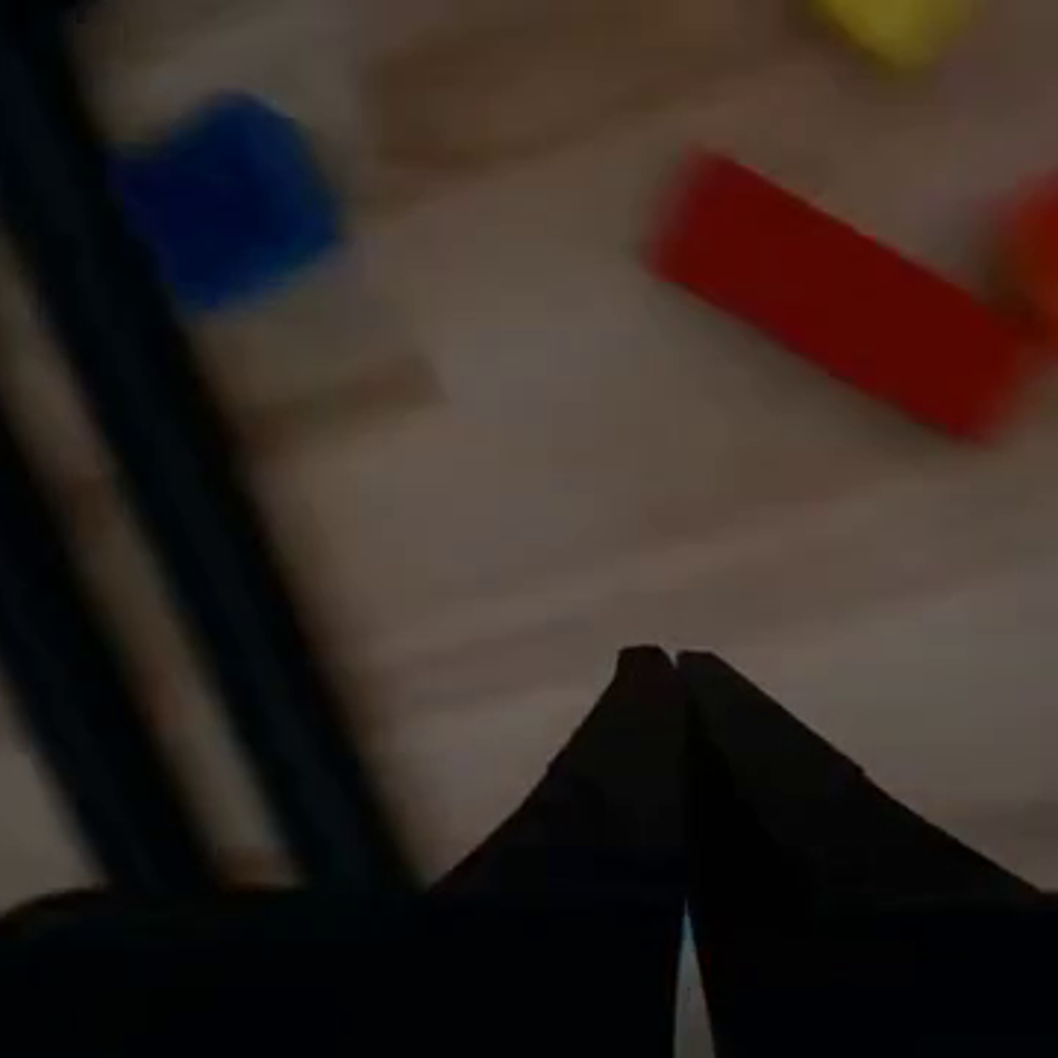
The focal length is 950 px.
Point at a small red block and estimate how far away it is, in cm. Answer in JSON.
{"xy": [753, 248], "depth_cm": 18.1}
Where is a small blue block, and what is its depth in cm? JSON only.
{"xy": [224, 192], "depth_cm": 19.1}
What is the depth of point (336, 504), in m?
0.225
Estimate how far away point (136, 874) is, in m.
0.235
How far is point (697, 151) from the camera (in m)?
0.192
